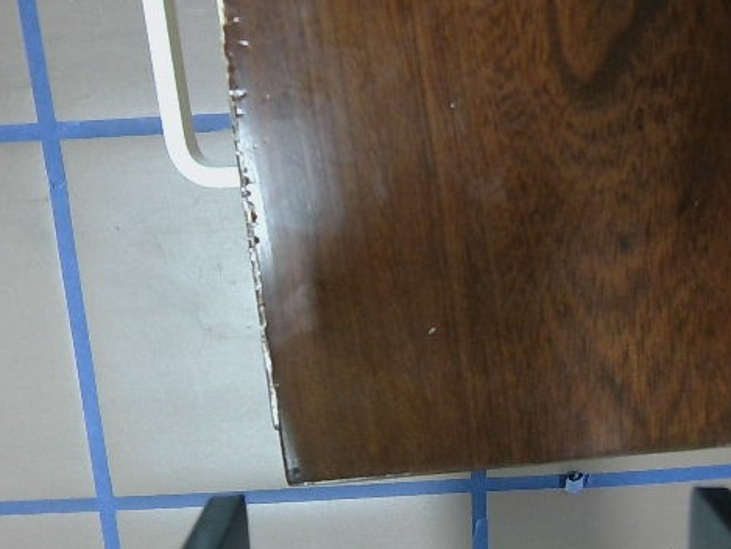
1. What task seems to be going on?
It isn't certain, but the gripper may be about to work with the wooden piece of furniture, perhaps by pulling its handle.
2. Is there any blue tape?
Yes, strips of blue tape are on the pale surface.
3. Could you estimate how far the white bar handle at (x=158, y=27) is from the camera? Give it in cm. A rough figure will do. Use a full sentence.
The depth of the white bar handle at (x=158, y=27) is 26 centimeters.
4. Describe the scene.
A glossy brown wood-grain panel with a chipped left edge fills much of the view, and a white bar handle sticks out from that edge. Beneath it is a pale surface marked with a grid of blue tape. Two dark gripper fingertips show at the bottom of the photo.
